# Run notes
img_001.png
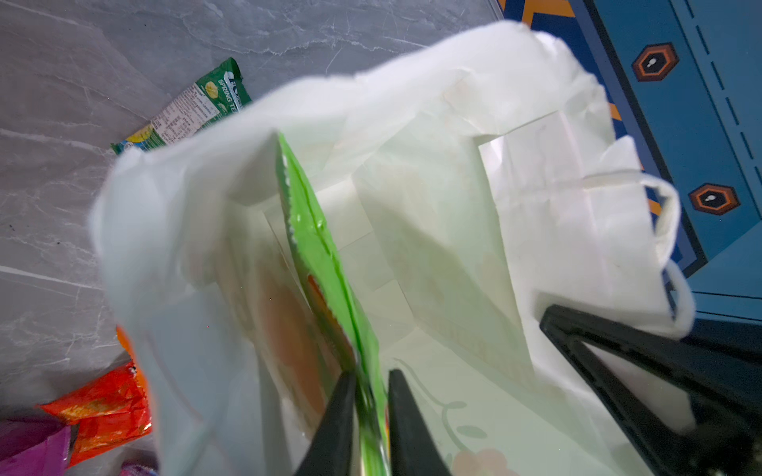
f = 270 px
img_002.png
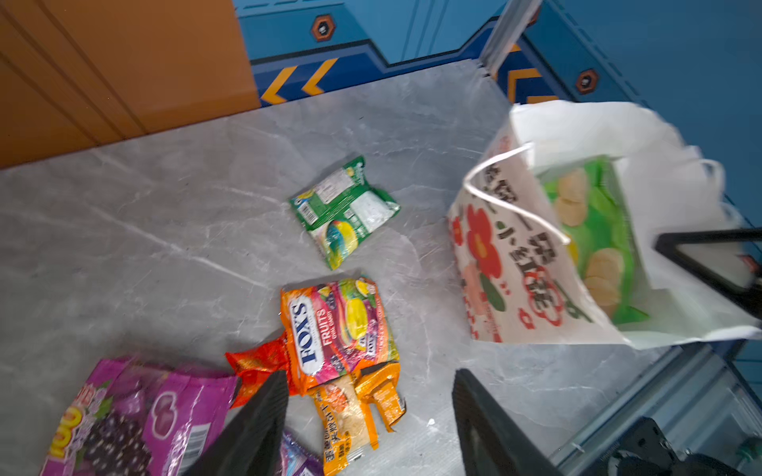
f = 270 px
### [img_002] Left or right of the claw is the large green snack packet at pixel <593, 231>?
Right

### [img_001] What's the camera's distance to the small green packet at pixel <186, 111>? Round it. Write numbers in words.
Twenty-seven centimetres

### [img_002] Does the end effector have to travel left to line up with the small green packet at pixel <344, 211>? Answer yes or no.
Yes

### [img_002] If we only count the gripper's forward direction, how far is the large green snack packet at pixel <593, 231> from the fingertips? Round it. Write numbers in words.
Nineteen centimetres

